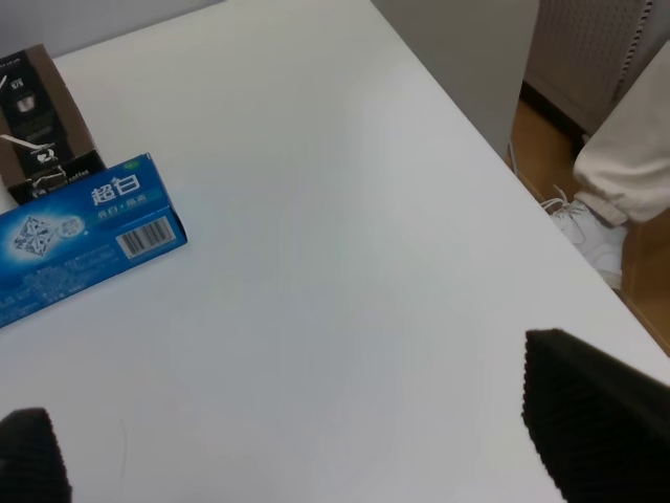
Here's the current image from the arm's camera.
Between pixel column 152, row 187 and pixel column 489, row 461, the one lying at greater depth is pixel column 152, row 187.
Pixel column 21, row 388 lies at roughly 39 cm from the camera.
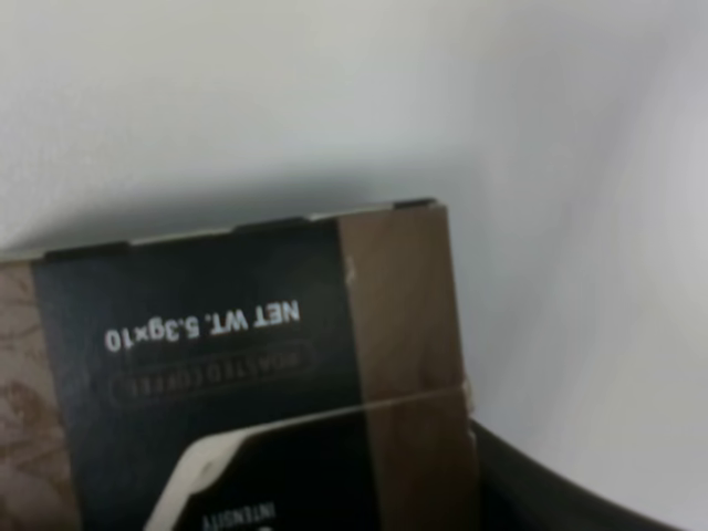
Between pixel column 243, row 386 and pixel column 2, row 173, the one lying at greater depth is pixel column 2, row 173.
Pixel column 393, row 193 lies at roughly 13 cm from the camera.
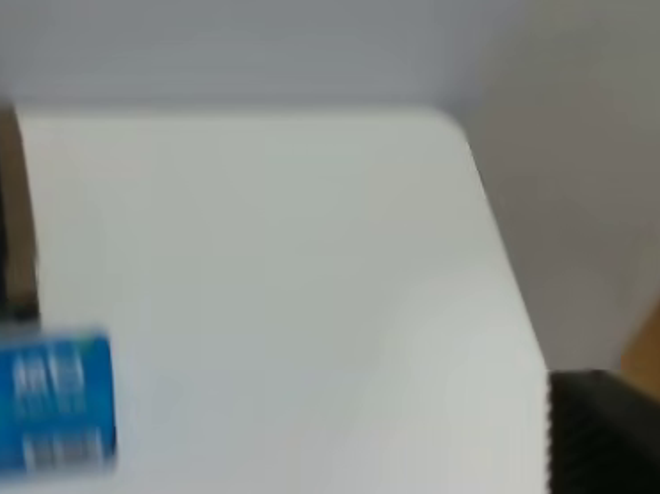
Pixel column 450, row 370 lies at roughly 55 cm from the camera.
